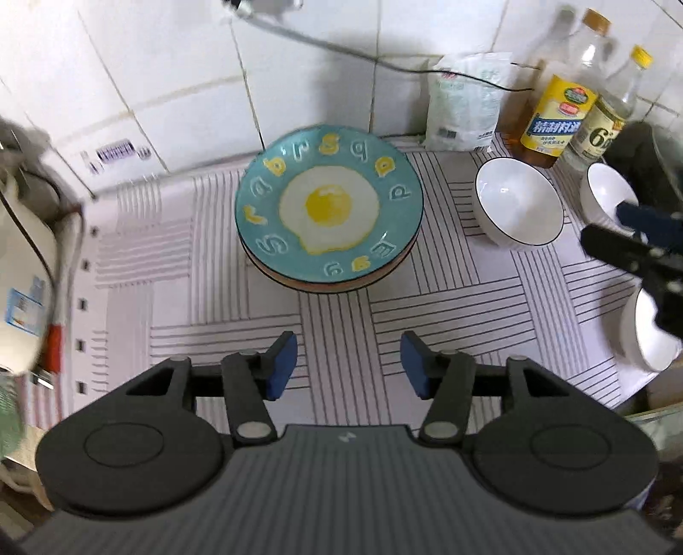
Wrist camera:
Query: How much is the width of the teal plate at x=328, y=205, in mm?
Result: ~204 mm.
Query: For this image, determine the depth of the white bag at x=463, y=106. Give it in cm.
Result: ~33.7 cm.
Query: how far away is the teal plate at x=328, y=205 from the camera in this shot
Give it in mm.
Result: ~360 mm.
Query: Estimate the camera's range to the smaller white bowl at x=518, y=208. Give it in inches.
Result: ~14.8 in.
